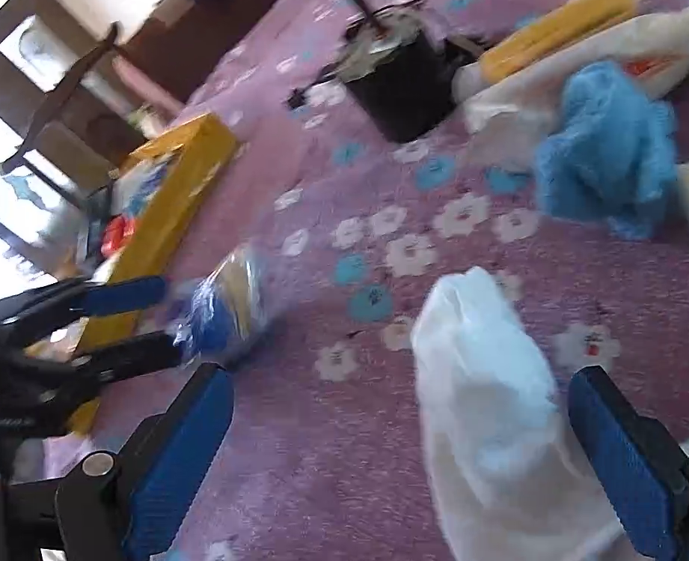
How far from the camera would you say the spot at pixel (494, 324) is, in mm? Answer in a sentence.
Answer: The camera is separated from the spot at pixel (494, 324) by 118 mm.
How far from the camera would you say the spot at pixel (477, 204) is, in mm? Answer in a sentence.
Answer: The camera is separated from the spot at pixel (477, 204) by 190 mm.
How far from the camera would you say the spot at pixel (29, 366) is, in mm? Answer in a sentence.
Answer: The camera is separated from the spot at pixel (29, 366) by 173 mm.
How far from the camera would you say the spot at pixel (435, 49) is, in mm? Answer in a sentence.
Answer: The camera is separated from the spot at pixel (435, 49) by 217 mm.
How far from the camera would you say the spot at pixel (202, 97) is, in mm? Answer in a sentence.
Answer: The camera is separated from the spot at pixel (202, 97) by 631 mm.
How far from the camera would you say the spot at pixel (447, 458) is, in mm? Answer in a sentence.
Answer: The camera is separated from the spot at pixel (447, 458) by 113 mm.
